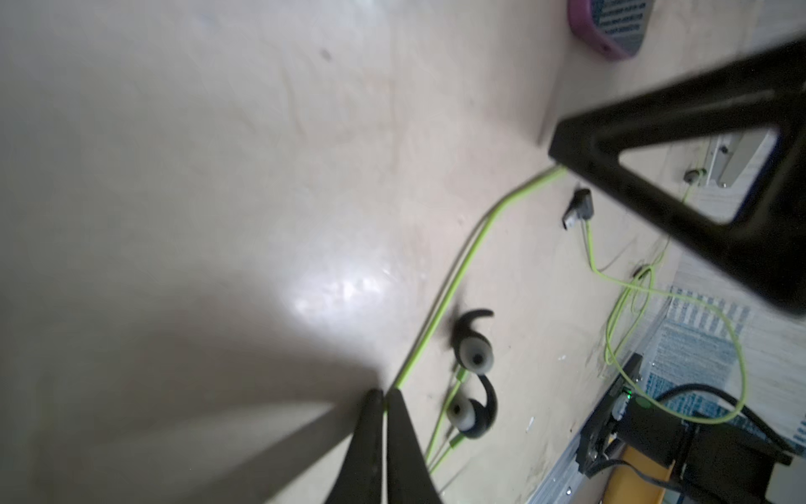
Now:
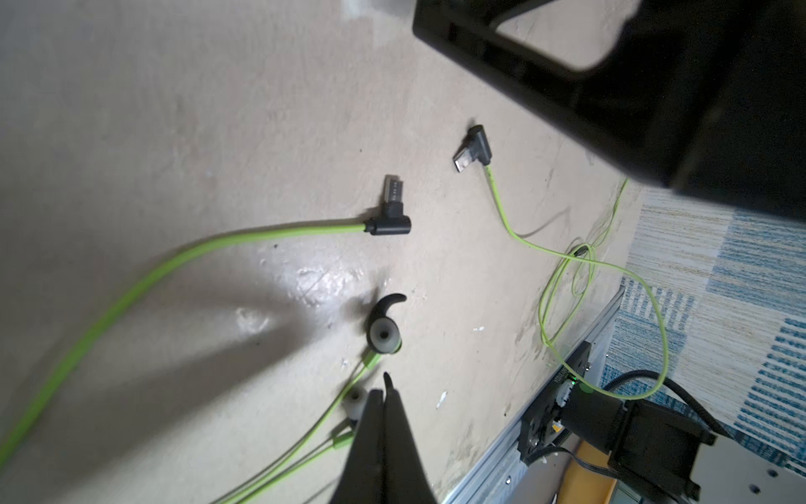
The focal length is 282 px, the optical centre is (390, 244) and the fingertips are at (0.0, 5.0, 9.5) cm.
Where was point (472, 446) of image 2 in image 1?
[545, 461]
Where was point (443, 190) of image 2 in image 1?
[553, 247]
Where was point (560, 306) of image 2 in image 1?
[620, 325]
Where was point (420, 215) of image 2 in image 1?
[535, 271]
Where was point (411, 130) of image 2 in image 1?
[538, 205]
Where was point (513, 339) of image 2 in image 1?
[584, 363]
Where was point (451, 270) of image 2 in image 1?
[549, 312]
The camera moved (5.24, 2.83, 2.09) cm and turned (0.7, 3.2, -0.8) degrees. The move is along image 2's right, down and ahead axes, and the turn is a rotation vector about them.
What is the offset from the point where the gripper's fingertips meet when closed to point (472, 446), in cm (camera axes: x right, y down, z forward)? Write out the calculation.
Match in image 1: (545, 461)
Lens distortion: small
Without the rotation = (545, 461) rotated by (-0.7, -3.2, 0.8) degrees = (523, 462)
Shift in x = 523 - 472 = 51 px
Pixels from centre = 523 - 390 = 133 px
Depth = (focal length * move right - pixels from centre * move ahead) / shift = (282 * 5.24 - 133 * 2.09) / 51 = (1477.68 - 277.97) / 51 = 1199.71 / 51 = 23.5 cm
Right of the camera: about 6.9 cm
Down from the camera: about 15.8 cm
Offset = (right, down, depth) - fingertips = (6.9, 15.8, 23.5) - (0.0, 5.0, 9.5) = (6.9, 10.8, 14.0) cm
Would closing now pinch that exact spot? no
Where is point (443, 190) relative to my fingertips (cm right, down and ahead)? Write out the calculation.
Match in image 1: (553, 247)
Lens distortion: small
Without the rotation = (553, 247) rotated by (-0.7, -3.2, 0.8) degrees = (533, 252)
Shift in x = 533 - 443 = 90 px
Pixels from centre = 533 - 390 = 143 px
Depth = (focal length * move right - pixels from centre * move ahead) / shift = (282 * 5.24 - 143 * 2.09) / 90 = (1477.68 - 298.87) / 90 = 1178.81 / 90 = 13.1 cm
Right of the camera: about 2.5 cm
Down from the camera: about -2.3 cm
Offset = (right, down, depth) - fingertips = (2.5, -2.3, 13.1) - (0.0, 5.0, 9.5) = (2.5, -7.3, 3.6) cm
Would closing now pinch that exact spot? no
